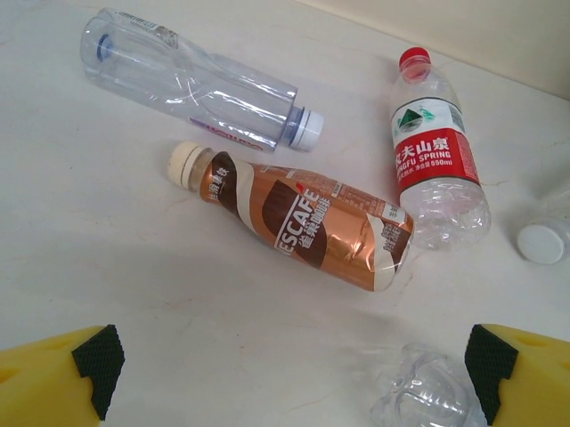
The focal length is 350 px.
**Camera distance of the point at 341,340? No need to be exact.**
23 cm

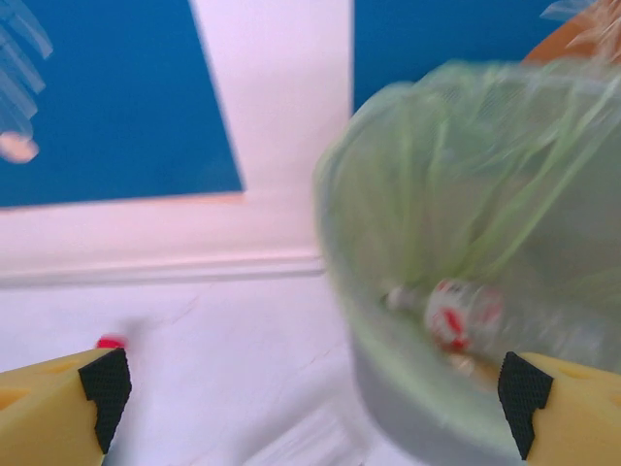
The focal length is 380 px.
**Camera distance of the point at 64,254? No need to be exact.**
54 cm

